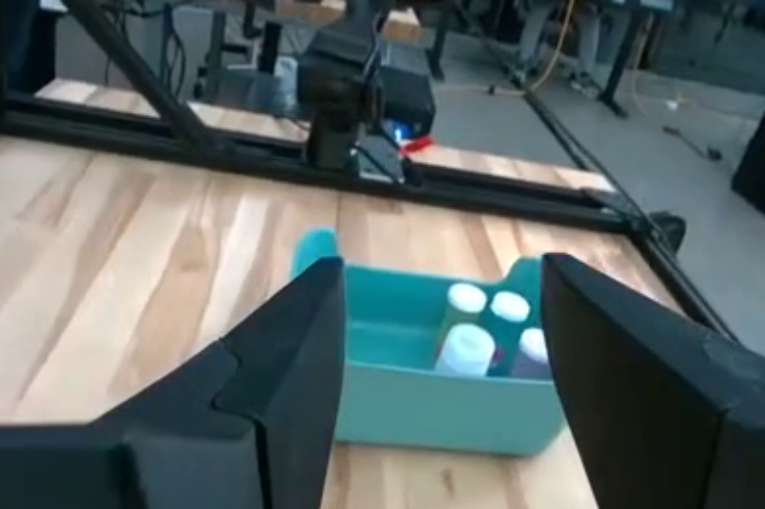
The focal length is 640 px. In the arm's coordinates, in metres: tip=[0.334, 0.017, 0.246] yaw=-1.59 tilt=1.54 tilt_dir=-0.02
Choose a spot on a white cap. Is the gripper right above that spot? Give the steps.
White cap: pixel (466, 298)
Spot straight below the gripper: below the image
Error right in the image: about 0.079 m
Error up in the image: about 0.294 m
Image right, in the arm's axes = (cos(yaw), sin(yaw)) = (cos(-1.59), sin(-1.59)) = (-0.019, -1.000)
Image up, in the arm's axes = (-sin(yaw), cos(yaw)) = (1.000, -0.019)
Move = error right * image right + error up * image up = 0.079 * (-0.019, -1.000) + 0.294 * (1.000, -0.019) = (0.292, -0.085) m
New position = tip + move = (0.334, 0.017) + (0.292, -0.085) = (0.626, -0.068) m
Distance to move = sqrt(0.292^2 + (-0.085)^2) = 0.304 m
Lined up (within 0.02 m)? 0.304 >= 0.02, so no
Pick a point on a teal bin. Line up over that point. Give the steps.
Teal bin: pixel (409, 406)
Spot straight below the gripper: below the image
Error right in the image: about 0.040 m
Error up in the image: about 0.194 m
Image right, in the arm's axes = (cos(yaw), sin(yaw)) = (cos(-1.59), sin(-1.59)) = (-0.019, -1.000)
Image up, in the arm's axes = (-sin(yaw), cos(yaw)) = (1.000, -0.019)
Move = error right * image right + error up * image up = 0.040 * (-0.019, -1.000) + 0.194 * (1.000, -0.019) = (0.193, -0.044) m
New position = tip + move = (0.334, 0.017) + (0.193, -0.044) = (0.527, -0.027) m
Distance to move = sqrt(0.193^2 + (-0.044)^2) = 0.198 m
Already lined up (within 0.02 m)? 0.198 >= 0.02, so no
